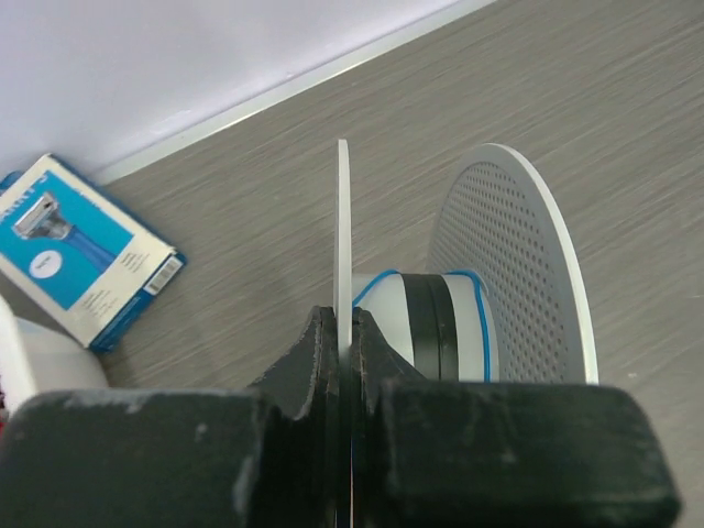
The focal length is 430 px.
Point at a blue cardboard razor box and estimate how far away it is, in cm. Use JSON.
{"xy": [86, 261], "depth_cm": 40.0}
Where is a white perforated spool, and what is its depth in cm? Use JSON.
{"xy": [499, 228], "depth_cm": 16.4}
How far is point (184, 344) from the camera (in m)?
0.399
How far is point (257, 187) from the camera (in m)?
0.446
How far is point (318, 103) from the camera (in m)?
0.475
